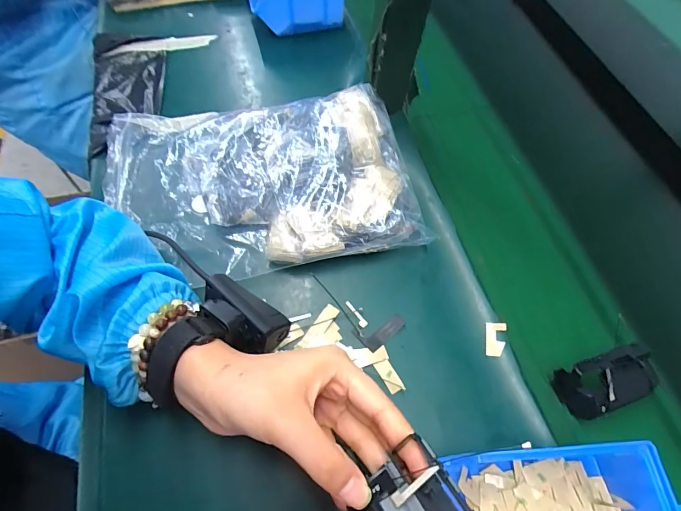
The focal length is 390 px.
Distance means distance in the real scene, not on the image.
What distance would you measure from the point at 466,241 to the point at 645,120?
640 millimetres

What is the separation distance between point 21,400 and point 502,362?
0.508 m

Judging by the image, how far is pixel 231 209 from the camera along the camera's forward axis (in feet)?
1.236

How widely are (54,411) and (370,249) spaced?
39.6 centimetres

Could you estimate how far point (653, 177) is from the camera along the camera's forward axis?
31.78 inches

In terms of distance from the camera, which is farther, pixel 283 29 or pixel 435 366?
pixel 283 29

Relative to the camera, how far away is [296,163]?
40.0 cm

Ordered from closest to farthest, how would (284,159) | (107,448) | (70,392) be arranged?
(107,448)
(284,159)
(70,392)

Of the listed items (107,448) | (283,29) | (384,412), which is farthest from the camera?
(283,29)

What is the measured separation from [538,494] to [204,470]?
0.253 meters

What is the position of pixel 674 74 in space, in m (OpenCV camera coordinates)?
(0.589, -0.319, 0.691)

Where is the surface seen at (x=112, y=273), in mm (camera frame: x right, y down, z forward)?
(-159, 13, 272)

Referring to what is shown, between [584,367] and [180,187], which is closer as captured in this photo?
[584,367]

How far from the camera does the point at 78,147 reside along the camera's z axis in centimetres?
78.9

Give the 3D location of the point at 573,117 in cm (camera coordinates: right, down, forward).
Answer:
(49.6, -29.5, 83.5)

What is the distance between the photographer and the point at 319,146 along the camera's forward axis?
0.404m

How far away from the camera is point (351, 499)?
7.74 inches

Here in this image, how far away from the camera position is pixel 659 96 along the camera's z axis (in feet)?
2.405

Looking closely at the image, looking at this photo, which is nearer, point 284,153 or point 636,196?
point 284,153

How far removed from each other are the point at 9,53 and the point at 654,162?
123.3 cm

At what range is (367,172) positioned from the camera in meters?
0.389

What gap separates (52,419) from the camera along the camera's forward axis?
429 millimetres

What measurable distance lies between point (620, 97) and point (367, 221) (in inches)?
28.49
